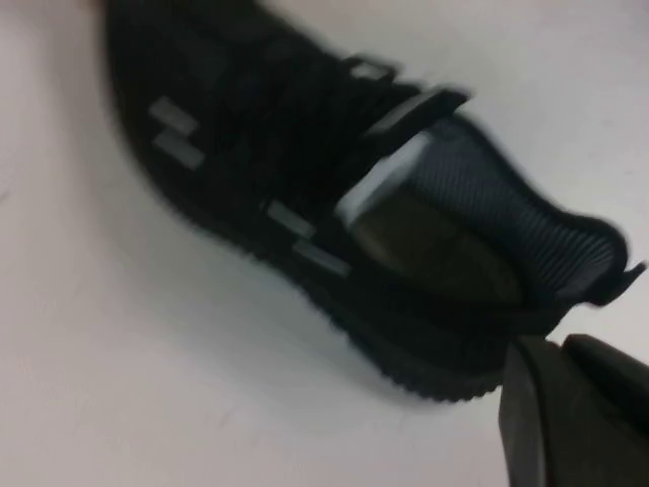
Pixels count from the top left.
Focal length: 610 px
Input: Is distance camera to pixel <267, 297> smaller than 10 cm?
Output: no
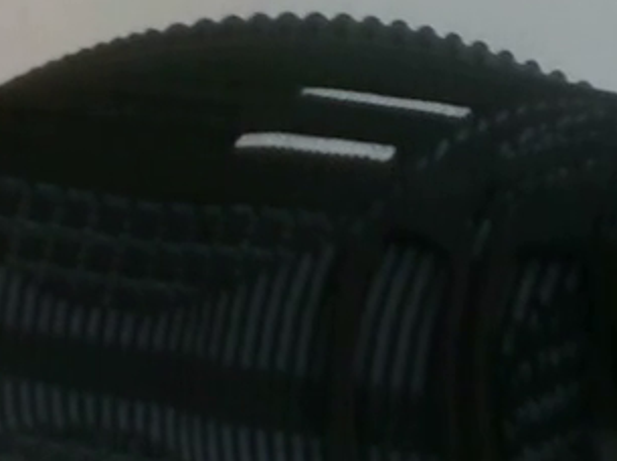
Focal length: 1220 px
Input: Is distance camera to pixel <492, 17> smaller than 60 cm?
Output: yes
